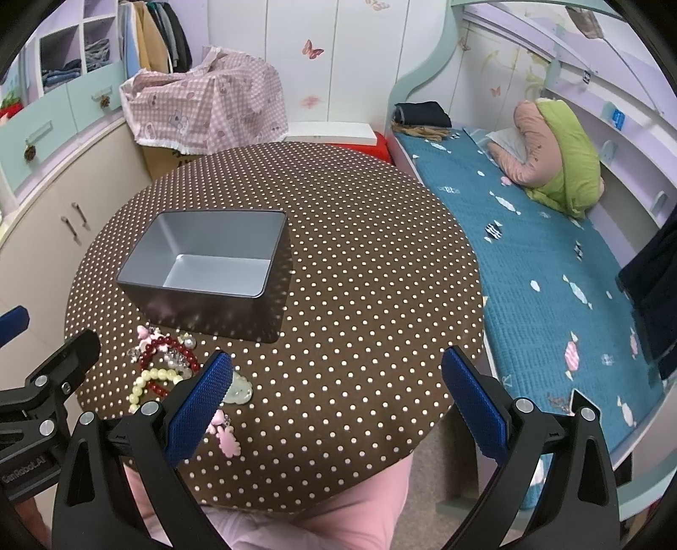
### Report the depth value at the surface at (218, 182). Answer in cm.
37.8 centimeters, roughly.

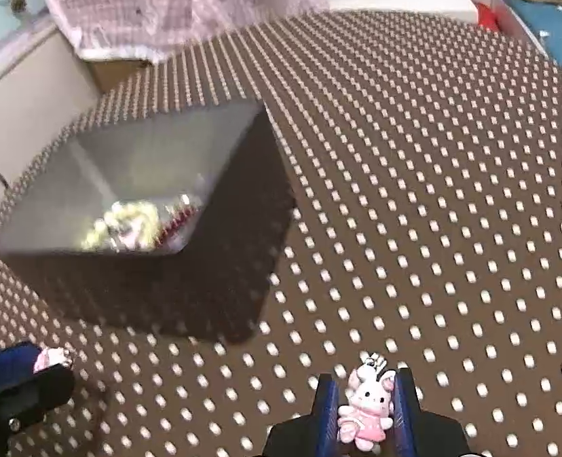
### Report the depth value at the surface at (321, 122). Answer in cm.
29.1 centimeters, roughly.

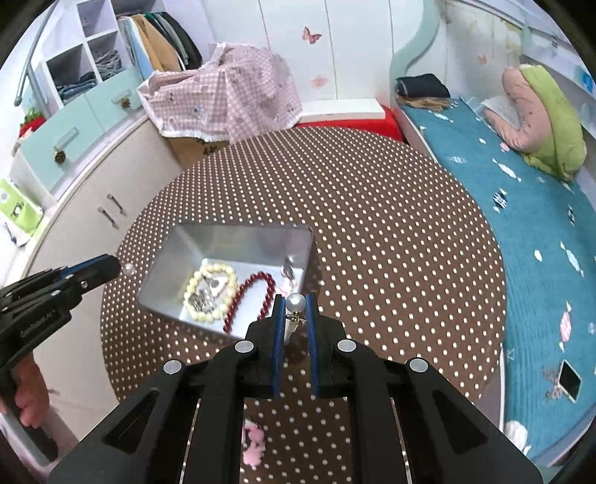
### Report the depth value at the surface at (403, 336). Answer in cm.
17.5 centimeters, roughly.

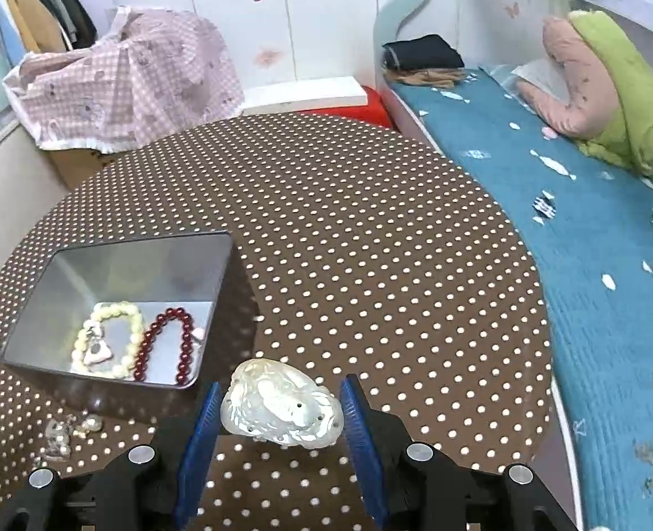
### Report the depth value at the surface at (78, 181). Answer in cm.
95.9 centimeters, roughly.

